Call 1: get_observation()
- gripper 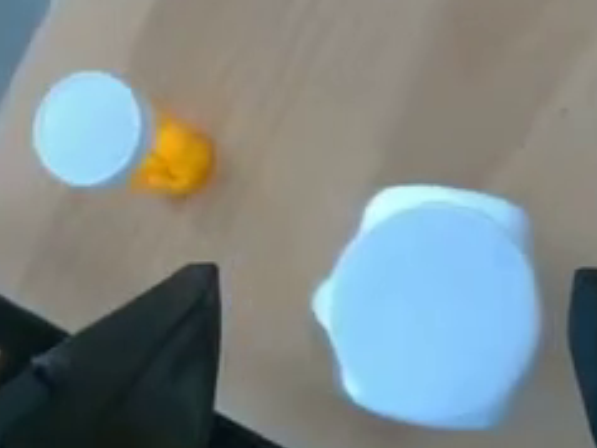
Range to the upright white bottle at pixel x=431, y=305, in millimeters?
147
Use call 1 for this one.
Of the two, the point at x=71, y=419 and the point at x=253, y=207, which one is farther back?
point at x=253, y=207
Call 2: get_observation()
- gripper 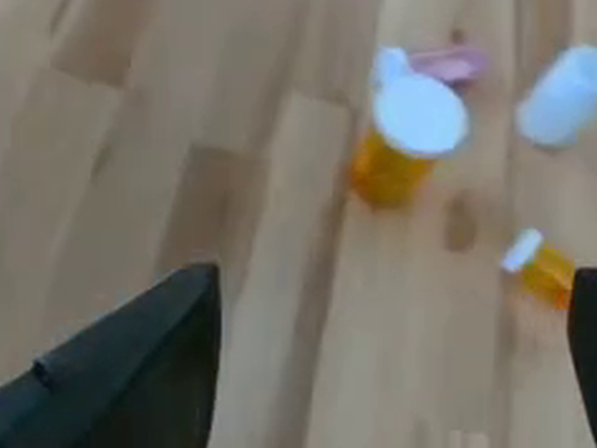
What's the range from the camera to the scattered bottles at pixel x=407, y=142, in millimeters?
388
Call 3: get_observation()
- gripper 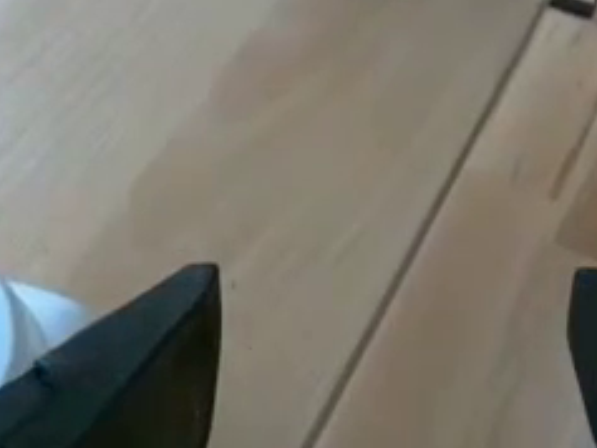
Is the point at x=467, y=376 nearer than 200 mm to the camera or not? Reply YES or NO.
NO
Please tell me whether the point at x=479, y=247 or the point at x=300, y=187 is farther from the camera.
point at x=479, y=247
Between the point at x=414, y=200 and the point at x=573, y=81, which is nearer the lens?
point at x=414, y=200
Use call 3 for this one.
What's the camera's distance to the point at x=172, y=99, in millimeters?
257
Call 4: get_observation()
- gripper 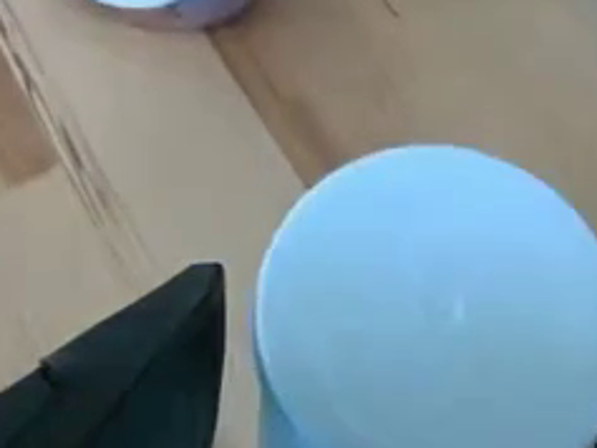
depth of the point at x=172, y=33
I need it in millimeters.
204
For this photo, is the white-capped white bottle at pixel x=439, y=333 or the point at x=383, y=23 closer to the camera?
white-capped white bottle at pixel x=439, y=333
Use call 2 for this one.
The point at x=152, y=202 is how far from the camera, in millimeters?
420
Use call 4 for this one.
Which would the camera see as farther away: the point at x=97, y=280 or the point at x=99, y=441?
point at x=97, y=280
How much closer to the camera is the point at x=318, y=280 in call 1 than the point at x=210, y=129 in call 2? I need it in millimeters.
208
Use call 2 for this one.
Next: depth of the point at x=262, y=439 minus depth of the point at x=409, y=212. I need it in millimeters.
-65
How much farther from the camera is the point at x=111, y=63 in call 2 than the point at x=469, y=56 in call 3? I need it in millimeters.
194
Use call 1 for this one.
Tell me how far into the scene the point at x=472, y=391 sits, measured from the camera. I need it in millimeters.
146
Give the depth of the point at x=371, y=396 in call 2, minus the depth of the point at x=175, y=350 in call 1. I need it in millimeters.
318
